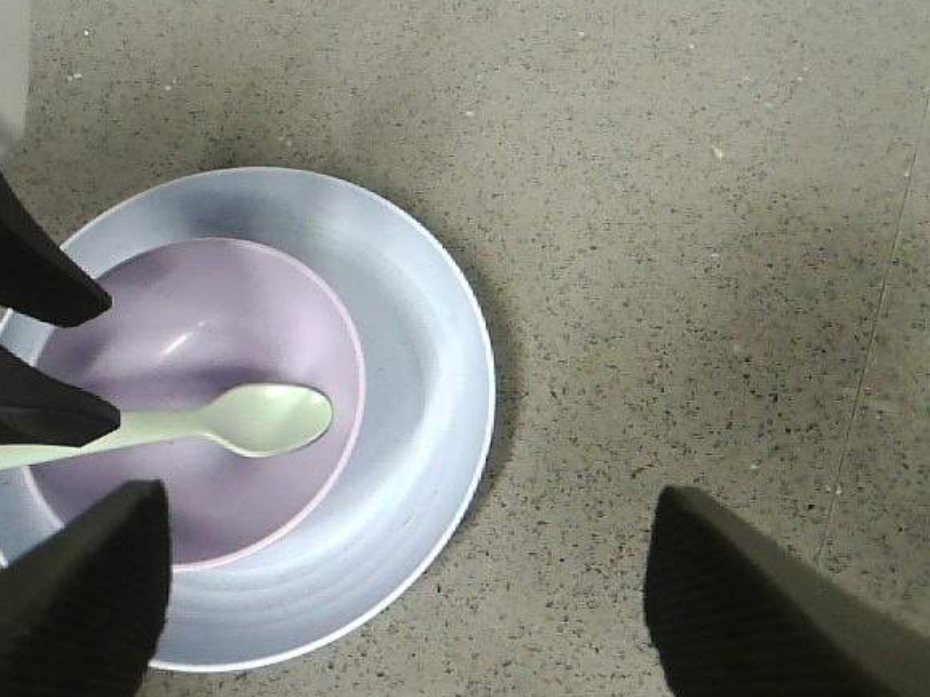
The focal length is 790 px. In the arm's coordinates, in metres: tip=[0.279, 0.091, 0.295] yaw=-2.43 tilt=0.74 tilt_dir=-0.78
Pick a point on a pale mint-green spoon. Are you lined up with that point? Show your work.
Pale mint-green spoon: at (258, 420)
Where the gripper would land if lowered straight down: (439, 610)
Gap right in the picture ≈ -0.077 m
Gap up in the picture ≈ 0.076 m
Picture right, in the arm's axes = (cos(yaw), sin(yaw)) = (cos(-2.43), sin(-2.43)) = (-0.757, -0.653)
Picture up, in the arm's axes = (-sin(yaw), cos(yaw)) = (0.653, -0.757)
Move = gap right × picture right + gap up × picture up = -0.077 × (-0.757, -0.653) + 0.076 × (0.653, -0.757) = (0.108, -0.007) m
Goal = tip + move = (0.279, 0.091) + (0.108, -0.007) = (0.387, 0.084) m
Distance to move = √(0.108² + (-0.007)²) = 0.108 m
Lined up (within 0.02 m)? 0.108 ≥ 0.02, so no
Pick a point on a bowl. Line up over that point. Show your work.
Bowl: at (212, 316)
Where the gripper would land if lowered straight down: (439, 610)
Gap right in the picture ≈ -0.104 m
Gap up in the picture ≈ 0.125 m
Picture right, in the arm's axes = (cos(yaw), sin(yaw)) = (cos(-2.43), sin(-2.43)) = (-0.757, -0.653)
Picture up, in the arm's axes = (-sin(yaw), cos(yaw)) = (0.653, -0.757)
Move = gap right × picture right + gap up × picture up = -0.104 × (-0.757, -0.653) + 0.125 × (0.653, -0.757) = (0.160, -0.027) m
Goal = tip + move = (0.279, 0.091) + (0.160, -0.027) = (0.439, 0.064) m
Distance to move = √(0.160² + (-0.027)²) = 0.162 m
Already lined up (within 0.02 m)? 0.162 ≥ 0.02, so no
